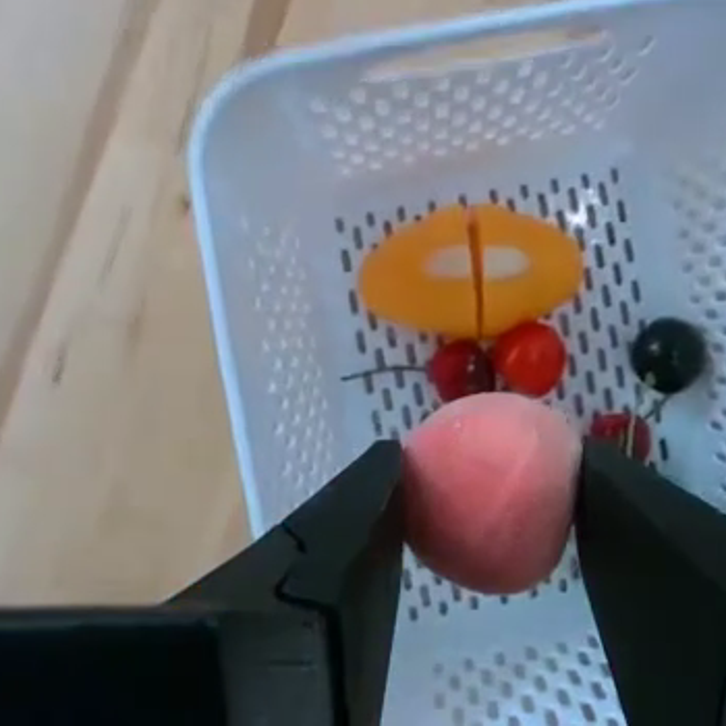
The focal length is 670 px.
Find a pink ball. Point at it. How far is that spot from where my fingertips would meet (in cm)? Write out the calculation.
Where the fingertips would meet: pixel (500, 476), depth: about 11.0 cm
Pink ball: pixel (496, 447), depth: about 9.4 cm
Forward = object depth - fingertip depth = 9.4 - 11.0 = -1.6 cm
Right of the fingertips: about -0.2 cm
Down from the fingertips: about -0.7 cm
Distance = sqrt(forward^2 + right^2 + down^2) = sqrt((-1.6)^2 + (-0.2)^2 + (-0.7)^2) = 1.8 cm
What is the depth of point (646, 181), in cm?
23.6
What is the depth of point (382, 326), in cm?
23.5
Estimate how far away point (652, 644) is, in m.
0.076
